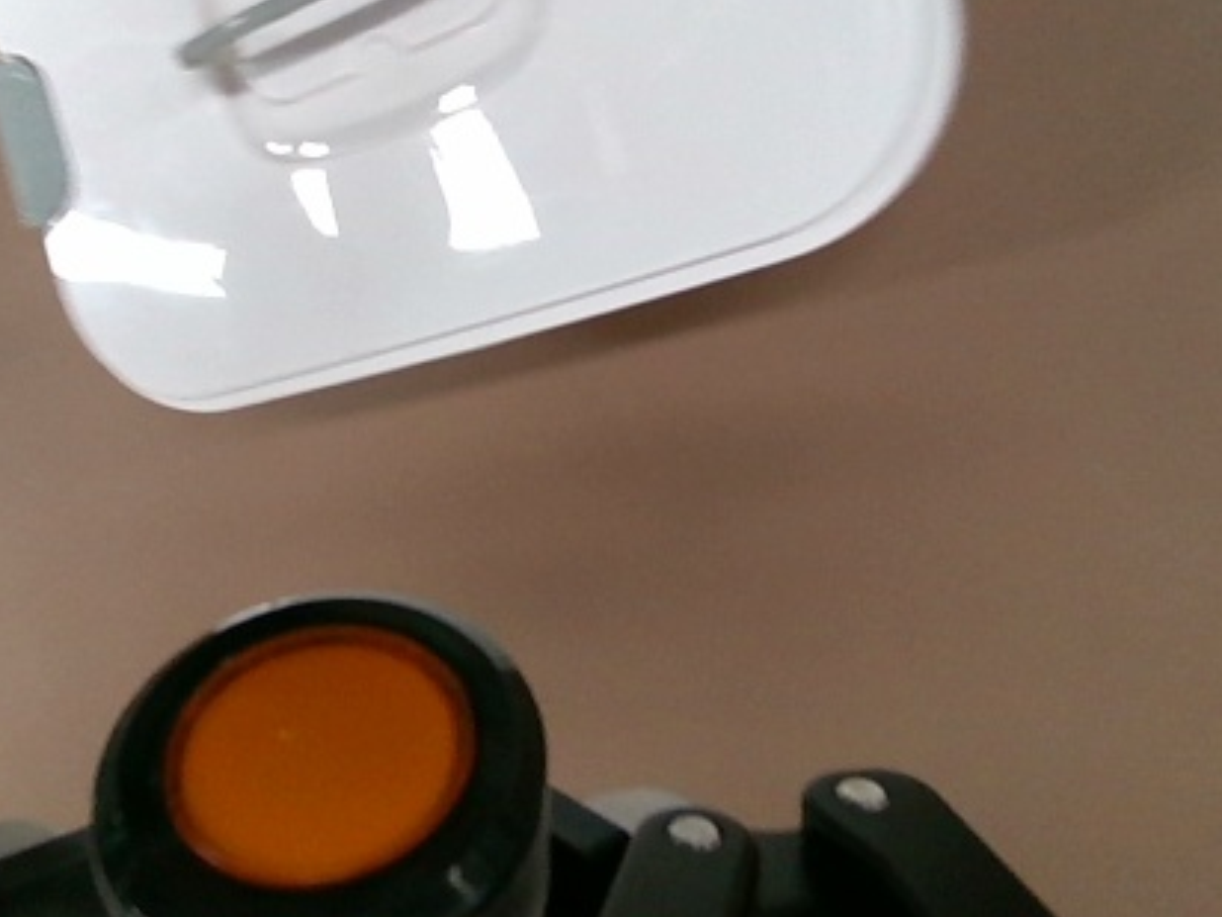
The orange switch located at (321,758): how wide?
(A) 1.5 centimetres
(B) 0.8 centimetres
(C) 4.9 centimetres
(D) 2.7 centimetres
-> D
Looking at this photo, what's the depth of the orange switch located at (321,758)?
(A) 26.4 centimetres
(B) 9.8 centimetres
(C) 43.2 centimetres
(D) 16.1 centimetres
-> B
